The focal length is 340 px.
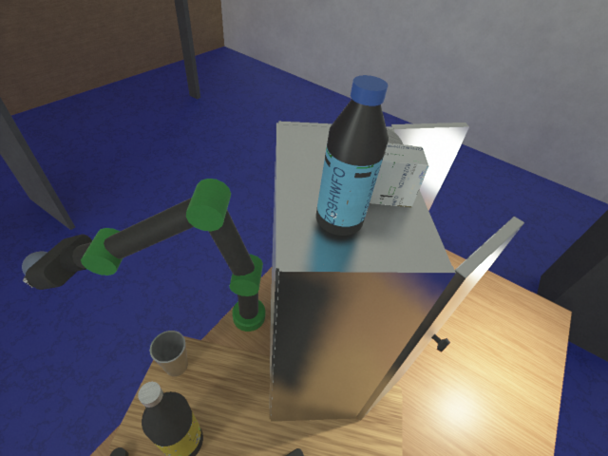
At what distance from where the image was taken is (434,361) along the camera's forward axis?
0.877m

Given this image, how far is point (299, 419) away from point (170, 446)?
27.8 centimetres

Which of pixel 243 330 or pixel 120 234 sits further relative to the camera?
pixel 243 330

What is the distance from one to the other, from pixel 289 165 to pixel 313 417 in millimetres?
568

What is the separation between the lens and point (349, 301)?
399mm

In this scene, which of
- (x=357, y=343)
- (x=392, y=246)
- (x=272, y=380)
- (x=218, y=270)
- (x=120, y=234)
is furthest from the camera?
(x=218, y=270)

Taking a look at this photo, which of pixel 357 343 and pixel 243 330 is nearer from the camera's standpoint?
pixel 357 343

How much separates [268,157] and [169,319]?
151.2 centimetres

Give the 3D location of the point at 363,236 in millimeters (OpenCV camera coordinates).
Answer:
(68, 9, 393)

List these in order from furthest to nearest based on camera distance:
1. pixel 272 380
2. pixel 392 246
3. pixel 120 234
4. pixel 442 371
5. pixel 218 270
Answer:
pixel 218 270, pixel 442 371, pixel 120 234, pixel 272 380, pixel 392 246

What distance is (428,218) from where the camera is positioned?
423 millimetres

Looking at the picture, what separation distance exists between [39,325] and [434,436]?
1.824 meters

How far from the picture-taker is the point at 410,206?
432 mm

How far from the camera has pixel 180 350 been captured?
80.8 centimetres

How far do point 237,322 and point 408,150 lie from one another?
64.0 centimetres

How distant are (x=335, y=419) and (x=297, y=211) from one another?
574 millimetres

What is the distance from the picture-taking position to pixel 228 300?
1.858m

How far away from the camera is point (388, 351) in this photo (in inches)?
20.09

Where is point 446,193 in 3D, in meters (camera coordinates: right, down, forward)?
(1.104, -0.268, 2.658)

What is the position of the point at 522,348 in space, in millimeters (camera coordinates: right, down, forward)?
(585, 322, 923)

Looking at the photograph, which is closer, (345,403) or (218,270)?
(345,403)

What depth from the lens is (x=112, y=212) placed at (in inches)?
87.55

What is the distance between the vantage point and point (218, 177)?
2554mm
